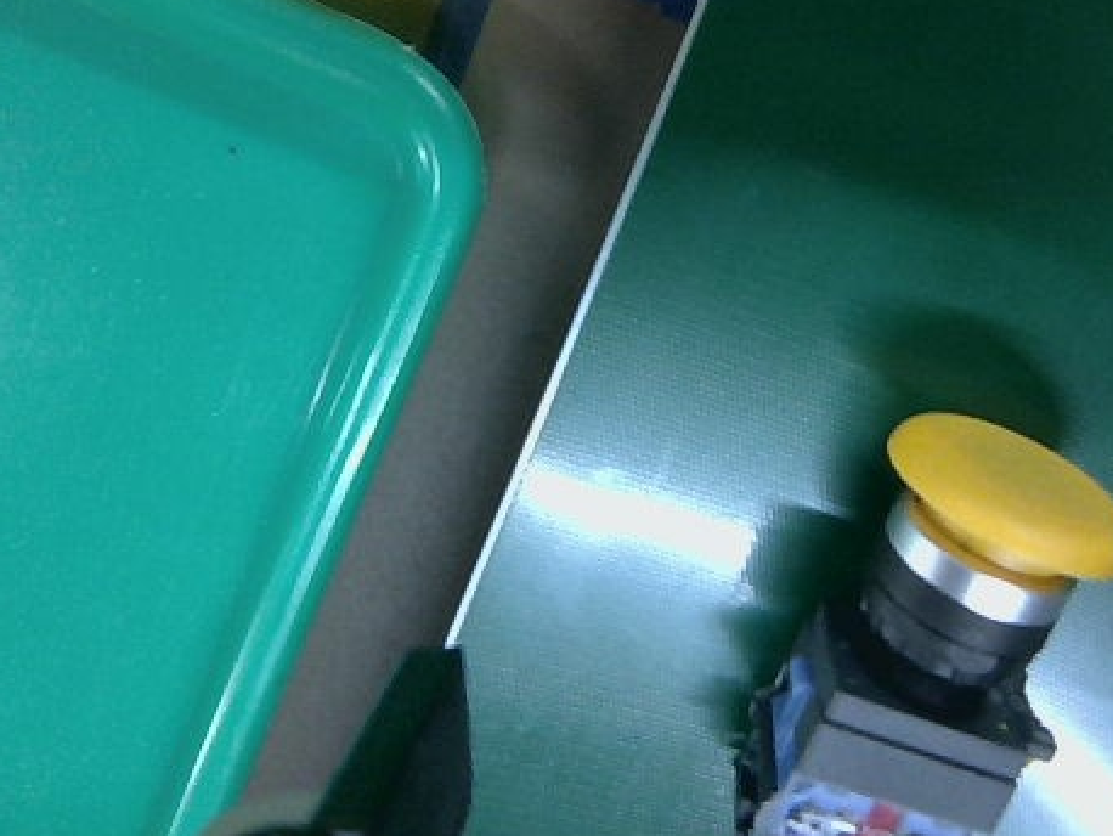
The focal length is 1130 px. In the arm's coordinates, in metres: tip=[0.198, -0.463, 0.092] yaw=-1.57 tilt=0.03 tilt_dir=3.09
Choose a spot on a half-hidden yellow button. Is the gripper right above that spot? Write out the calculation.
Half-hidden yellow button: at (987, 589)
Where the gripper would land: (794, 609)
Gap right in the picture ≈ 0.027 m
Gap up in the picture ≈ 0.010 m
Picture right, in the arm's axes = (cos(yaw), sin(yaw)) = (cos(-1.57), sin(-1.57)) = (0.001, -1.000)
Picture up, in the arm's axes = (-sin(yaw), cos(yaw)) = (1.000, 0.001)
Move = gap right * picture right + gap up * picture up = 0.027 * (0.001, -1.000) + 0.010 * (1.000, 0.001) = (0.010, -0.027) m
New position = tip + move = (0.198, -0.463) + (0.010, -0.027) = (0.208, -0.490) m
Distance to move = sqrt(0.010^2 + (-0.027)^2) = 0.029 m
Lined up (within 0.02 m)? 0.029 >= 0.02, so no
